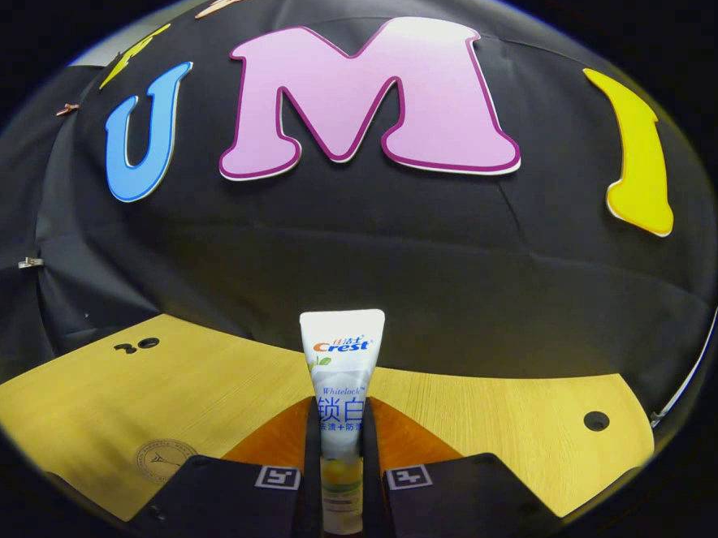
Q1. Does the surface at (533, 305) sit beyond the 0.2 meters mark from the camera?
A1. Yep

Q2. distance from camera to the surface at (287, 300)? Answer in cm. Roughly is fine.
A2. Approximately 39 centimeters

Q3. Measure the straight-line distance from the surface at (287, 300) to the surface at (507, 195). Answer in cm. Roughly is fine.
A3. Approximately 34 centimeters

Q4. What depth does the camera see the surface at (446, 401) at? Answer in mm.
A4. Approximately 299 millimeters

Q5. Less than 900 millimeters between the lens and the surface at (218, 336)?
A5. Yep

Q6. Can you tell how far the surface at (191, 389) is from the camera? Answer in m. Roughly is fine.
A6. Approximately 0.30 meters

